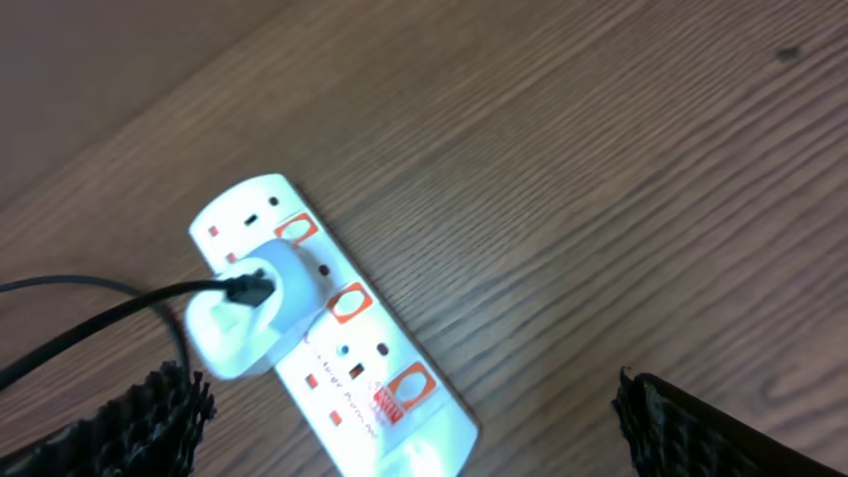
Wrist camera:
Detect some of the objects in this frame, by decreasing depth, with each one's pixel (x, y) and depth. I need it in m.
white power strip: [378, 406]; 0.213 m
white plug adapter: [232, 339]; 0.203 m

